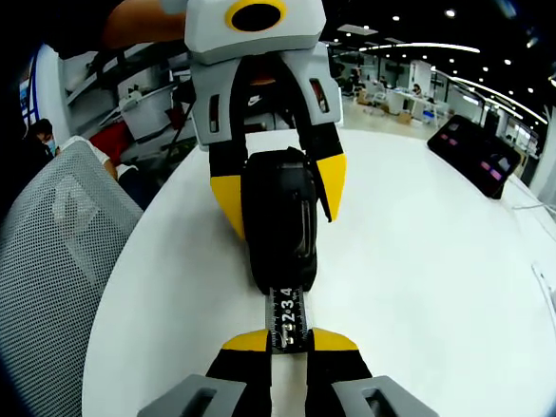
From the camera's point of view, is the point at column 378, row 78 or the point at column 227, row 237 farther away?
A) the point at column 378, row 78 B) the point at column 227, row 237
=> A
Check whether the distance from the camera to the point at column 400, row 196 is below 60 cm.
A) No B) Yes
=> B
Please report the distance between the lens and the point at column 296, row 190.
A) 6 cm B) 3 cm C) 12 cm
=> C
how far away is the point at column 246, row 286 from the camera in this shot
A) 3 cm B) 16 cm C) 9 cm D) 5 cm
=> B
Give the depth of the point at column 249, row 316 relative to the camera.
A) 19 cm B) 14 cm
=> B
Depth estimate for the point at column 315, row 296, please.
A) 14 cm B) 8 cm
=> A
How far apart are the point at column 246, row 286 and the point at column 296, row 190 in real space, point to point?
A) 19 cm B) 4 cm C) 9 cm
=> C
